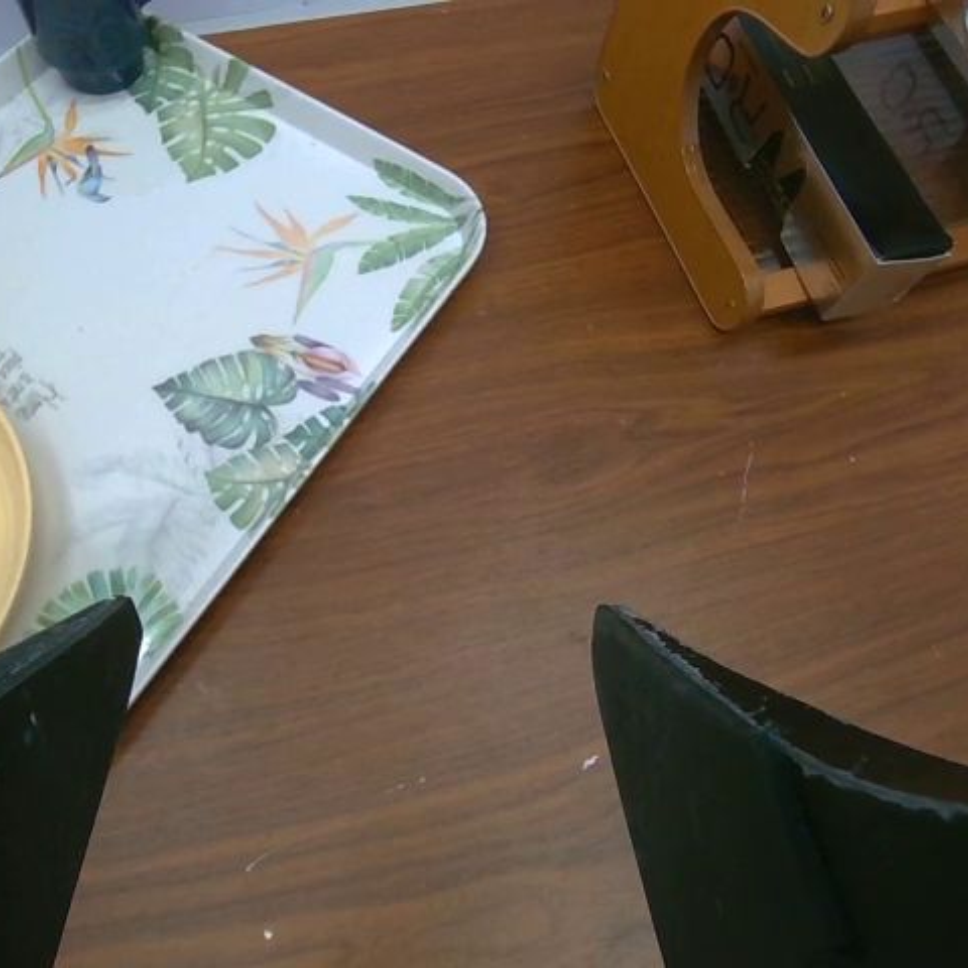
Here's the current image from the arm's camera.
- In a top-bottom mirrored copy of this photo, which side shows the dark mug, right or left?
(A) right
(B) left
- (B) left
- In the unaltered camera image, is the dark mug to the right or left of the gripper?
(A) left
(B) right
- (A) left
